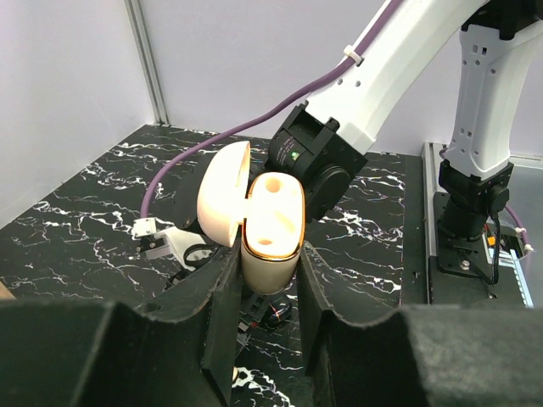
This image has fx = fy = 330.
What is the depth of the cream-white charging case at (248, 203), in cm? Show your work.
Real size ≈ 5.0 cm
Edge pixels: (213, 160), (296, 261)
Apparent size = √((296 − 213)² + (261 − 160)²) = 131 px
Depth = focal length × real size ÷ apparent size = 330 × 5.0 ÷ 131 = 12.6 cm
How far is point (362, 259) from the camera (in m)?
0.52
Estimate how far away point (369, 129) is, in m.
0.29
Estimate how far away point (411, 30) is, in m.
0.26
